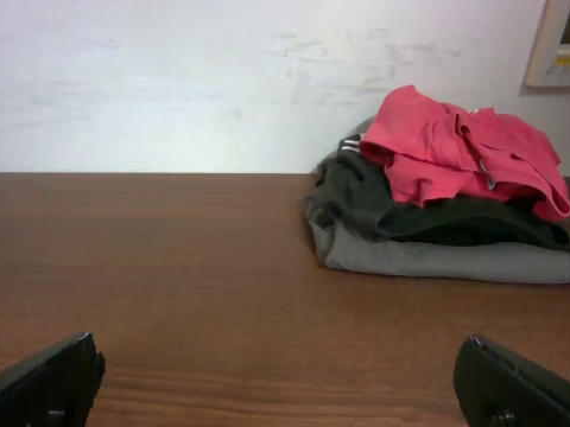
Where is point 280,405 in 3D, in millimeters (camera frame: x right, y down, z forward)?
(-3, 136, 274)

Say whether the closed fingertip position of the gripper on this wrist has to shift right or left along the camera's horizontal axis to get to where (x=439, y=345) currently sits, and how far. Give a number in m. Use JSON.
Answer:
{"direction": "right", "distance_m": 0.131}

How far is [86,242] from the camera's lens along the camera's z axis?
0.455 meters

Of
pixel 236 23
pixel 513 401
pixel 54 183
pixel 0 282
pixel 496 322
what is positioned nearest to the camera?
pixel 513 401

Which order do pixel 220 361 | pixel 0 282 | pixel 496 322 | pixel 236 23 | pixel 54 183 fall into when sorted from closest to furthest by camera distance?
pixel 220 361 → pixel 496 322 → pixel 0 282 → pixel 236 23 → pixel 54 183

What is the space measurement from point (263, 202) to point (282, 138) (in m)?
0.122

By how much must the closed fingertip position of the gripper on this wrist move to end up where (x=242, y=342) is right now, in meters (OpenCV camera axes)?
(-0.033, 0.074, 0.229)

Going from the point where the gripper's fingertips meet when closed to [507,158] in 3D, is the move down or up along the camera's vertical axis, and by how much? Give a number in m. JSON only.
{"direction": "up", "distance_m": 0.089}

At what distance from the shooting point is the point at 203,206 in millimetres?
536

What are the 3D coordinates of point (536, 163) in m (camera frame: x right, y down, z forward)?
(0.249, -0.050, 0.385)

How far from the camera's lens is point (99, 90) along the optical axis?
57.8 centimetres

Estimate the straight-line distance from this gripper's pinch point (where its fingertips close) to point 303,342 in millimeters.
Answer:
242

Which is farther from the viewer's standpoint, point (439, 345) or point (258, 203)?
point (258, 203)

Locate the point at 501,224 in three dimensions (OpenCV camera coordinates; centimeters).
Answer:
(21.3, 1.1, 38.2)

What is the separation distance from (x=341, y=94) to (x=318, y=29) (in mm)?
96

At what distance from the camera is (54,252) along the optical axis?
43.7 centimetres

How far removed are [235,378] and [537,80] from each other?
0.570 m

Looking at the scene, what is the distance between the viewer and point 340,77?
0.563m

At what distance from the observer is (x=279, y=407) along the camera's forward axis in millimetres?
272

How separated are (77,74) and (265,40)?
286 millimetres

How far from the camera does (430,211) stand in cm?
38.3

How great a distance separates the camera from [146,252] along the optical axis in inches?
17.27

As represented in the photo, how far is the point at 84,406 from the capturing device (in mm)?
88

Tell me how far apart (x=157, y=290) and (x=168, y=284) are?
1.2 centimetres

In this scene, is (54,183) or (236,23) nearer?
(236,23)

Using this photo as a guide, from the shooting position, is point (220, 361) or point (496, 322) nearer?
point (220, 361)

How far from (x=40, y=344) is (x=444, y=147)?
420mm
